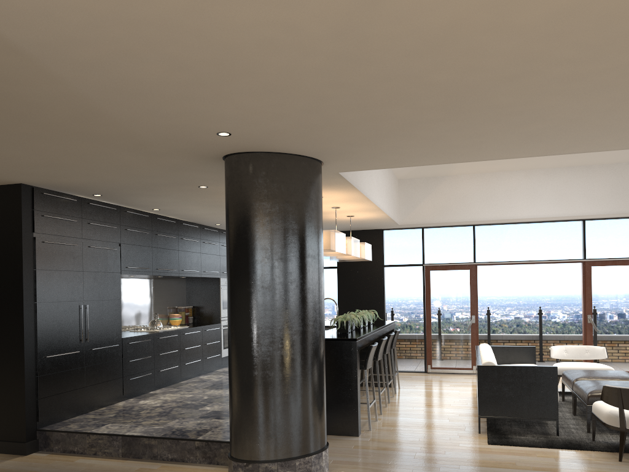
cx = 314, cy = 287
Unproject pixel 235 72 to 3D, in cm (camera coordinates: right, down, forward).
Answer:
(-41, -111, 280)

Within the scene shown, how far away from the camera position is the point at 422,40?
8.14 feet

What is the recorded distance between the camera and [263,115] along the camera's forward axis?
3502 mm

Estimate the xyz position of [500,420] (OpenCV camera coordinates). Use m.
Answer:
(2.21, 1.56, 6.42)

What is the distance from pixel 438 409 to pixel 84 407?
4392 mm

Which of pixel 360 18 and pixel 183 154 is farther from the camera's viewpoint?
pixel 183 154

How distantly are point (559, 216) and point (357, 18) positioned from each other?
306 inches

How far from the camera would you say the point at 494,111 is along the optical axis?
11.5 ft

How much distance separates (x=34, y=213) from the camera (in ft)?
18.3

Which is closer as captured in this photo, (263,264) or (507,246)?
(263,264)

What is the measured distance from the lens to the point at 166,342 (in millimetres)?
7942

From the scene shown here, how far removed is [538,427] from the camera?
6067 mm

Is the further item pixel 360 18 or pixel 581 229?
pixel 581 229

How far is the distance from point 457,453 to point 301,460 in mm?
1656

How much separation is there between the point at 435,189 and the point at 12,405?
721 centimetres

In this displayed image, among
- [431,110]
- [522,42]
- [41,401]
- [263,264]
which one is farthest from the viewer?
[41,401]

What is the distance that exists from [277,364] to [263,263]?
831 mm

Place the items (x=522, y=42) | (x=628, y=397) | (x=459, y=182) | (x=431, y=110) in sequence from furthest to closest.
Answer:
(x=459, y=182)
(x=628, y=397)
(x=431, y=110)
(x=522, y=42)

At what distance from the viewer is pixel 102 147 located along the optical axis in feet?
13.7

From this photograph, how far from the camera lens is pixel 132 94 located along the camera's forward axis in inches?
122

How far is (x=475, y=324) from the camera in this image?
9.88 m

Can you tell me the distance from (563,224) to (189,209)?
6.46 m

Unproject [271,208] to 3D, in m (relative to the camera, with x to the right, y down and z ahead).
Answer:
(-0.35, -0.65, 4.43)
